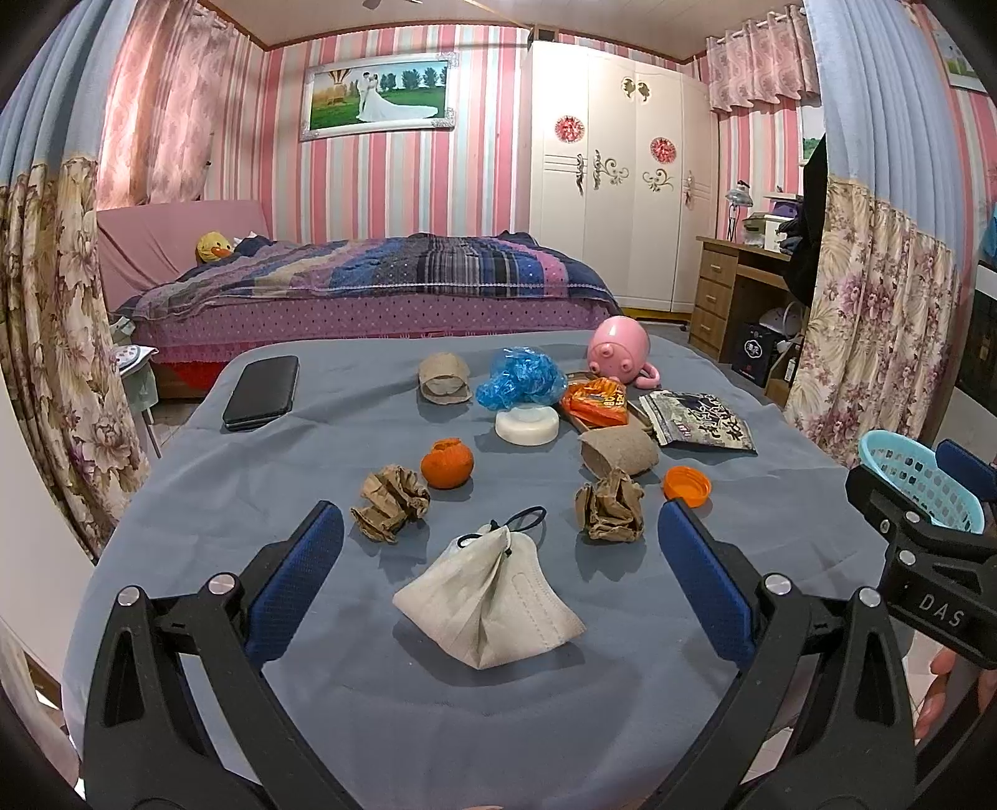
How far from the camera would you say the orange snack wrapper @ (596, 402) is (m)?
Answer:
About 0.372 metres from the camera.
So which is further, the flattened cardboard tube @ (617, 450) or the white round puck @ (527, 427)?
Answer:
The farther one is the white round puck.
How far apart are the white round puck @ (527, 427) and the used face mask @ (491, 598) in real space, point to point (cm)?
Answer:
That's roughly 18.1 centimetres.
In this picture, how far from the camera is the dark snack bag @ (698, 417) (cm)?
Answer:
35.3 centimetres, roughly.
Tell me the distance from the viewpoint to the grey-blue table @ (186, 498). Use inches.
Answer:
Looks like 9.0 inches.
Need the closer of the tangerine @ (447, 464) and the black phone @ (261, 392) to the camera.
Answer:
The tangerine sits closer.
